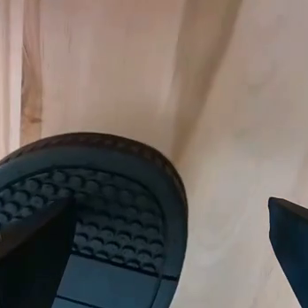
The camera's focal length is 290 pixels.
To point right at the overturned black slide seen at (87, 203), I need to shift 3 cm left and 0 cm up.
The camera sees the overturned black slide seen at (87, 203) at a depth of 11 cm.
